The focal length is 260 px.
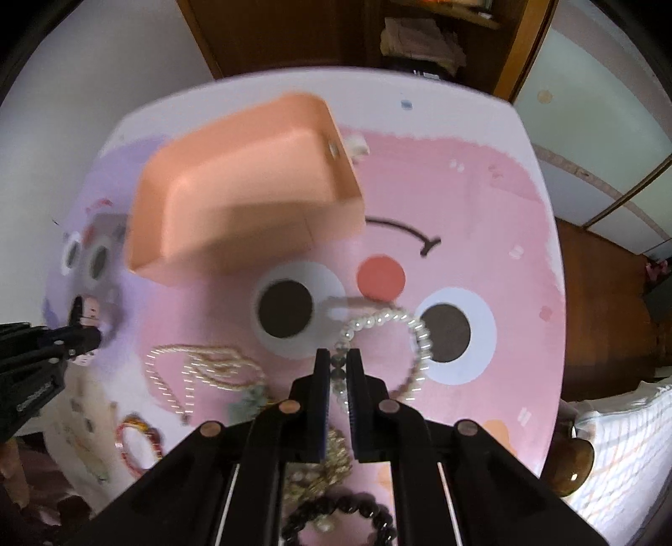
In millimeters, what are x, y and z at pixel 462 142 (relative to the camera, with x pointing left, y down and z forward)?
(-126, -147, 204)

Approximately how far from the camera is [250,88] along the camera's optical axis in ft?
0.81

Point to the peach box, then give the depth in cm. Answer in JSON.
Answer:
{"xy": [240, 198], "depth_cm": 20.0}

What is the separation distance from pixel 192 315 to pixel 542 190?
34.8 centimetres

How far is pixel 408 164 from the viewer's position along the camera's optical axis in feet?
0.65

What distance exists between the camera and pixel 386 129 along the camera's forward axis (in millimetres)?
211

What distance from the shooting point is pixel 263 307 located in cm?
17.8

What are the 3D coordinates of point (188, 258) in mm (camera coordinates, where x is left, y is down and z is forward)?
(104, -22, 159)

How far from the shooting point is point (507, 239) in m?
0.18

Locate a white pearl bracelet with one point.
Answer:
(395, 332)

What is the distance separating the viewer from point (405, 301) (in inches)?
6.77

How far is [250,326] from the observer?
176 mm

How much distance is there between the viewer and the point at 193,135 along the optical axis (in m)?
0.19

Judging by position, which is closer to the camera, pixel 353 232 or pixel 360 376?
pixel 360 376

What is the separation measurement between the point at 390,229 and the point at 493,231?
0.293 ft

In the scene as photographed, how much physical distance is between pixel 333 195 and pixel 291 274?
7.1 cm

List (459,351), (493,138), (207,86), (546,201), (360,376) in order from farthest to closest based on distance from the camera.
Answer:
(207,86), (493,138), (546,201), (459,351), (360,376)

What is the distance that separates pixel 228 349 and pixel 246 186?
0.451 ft

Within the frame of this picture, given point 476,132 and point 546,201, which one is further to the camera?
point 476,132
